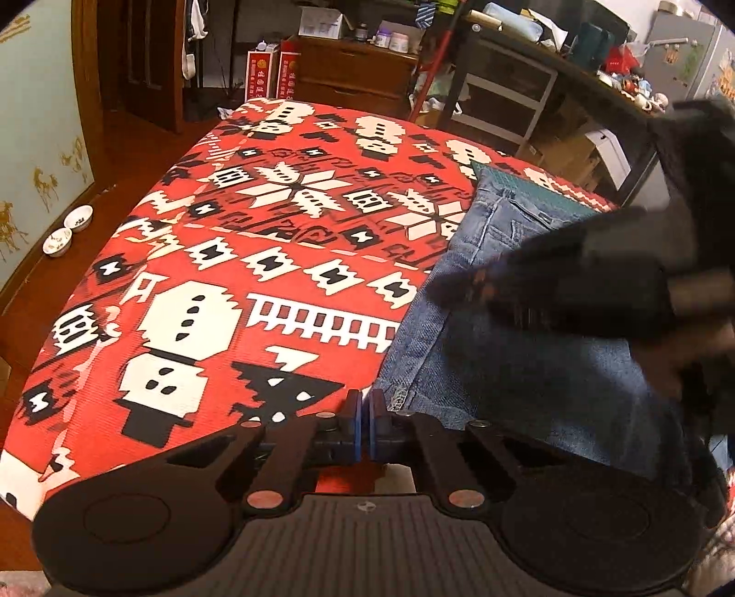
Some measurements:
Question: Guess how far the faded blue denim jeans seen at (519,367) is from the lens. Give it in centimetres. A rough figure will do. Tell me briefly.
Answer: Looks like 21 centimetres.

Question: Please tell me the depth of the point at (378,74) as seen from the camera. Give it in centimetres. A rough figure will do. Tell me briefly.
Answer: About 113 centimetres.

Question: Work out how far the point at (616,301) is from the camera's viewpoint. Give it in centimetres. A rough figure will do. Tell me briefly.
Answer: About 9 centimetres from the camera.

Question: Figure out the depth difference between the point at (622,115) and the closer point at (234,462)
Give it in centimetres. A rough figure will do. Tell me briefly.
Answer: Approximately 94 centimetres.

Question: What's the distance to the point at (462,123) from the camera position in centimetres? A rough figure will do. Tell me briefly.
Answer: About 142 centimetres from the camera.

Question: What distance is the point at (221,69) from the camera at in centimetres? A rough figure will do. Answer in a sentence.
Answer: It's about 142 centimetres away.

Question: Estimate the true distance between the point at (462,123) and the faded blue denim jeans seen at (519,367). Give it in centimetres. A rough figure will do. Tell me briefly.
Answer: Around 161 centimetres, point to point.

